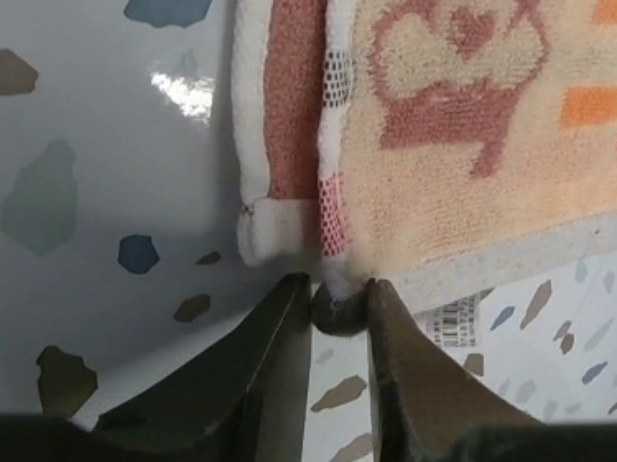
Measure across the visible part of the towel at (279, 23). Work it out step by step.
True size ~ 1.7 cm
Edge pixels: (236, 21), (323, 26)
Apparent size = sqrt((323 - 236)**2 + (26 - 21)**2) = 87 px
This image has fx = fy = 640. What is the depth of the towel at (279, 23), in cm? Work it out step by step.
Distance = focal length * true size / apparent size = 640 * 1.7 / 87 = 12.5 cm
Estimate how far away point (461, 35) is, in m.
0.139
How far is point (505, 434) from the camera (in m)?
0.033
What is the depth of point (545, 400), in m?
0.284
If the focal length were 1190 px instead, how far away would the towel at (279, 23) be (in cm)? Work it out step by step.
Distance = focal length * true size / apparent size = 1190 * 1.7 / 87 = 23.3 cm
